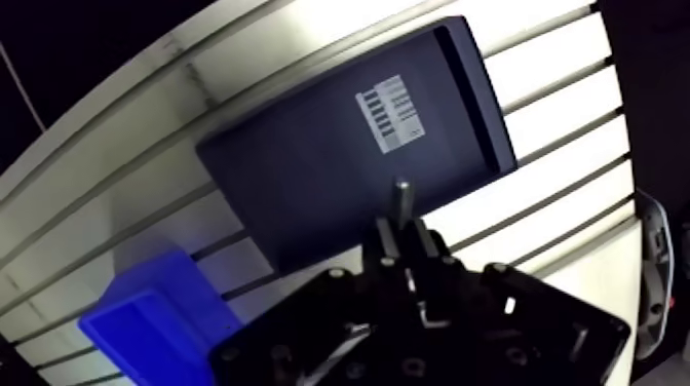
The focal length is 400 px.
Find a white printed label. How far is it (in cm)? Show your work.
Position in the image: (386, 106)
Opposite edges: (377, 84), (405, 144)
Apparent size = sqrt((405 - 377)^2 + (144 - 84)^2) = 66 px
Physical size ≈ 5.0 cm
Distance from the camera = focal length * physical size / apparent size = 400 * 5.0 / 66 = 30.3 cm
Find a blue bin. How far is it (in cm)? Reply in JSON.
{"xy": [159, 319], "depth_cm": 36.6}
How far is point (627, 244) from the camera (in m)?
0.336
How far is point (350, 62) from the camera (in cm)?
25.2
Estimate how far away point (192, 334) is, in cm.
28.6
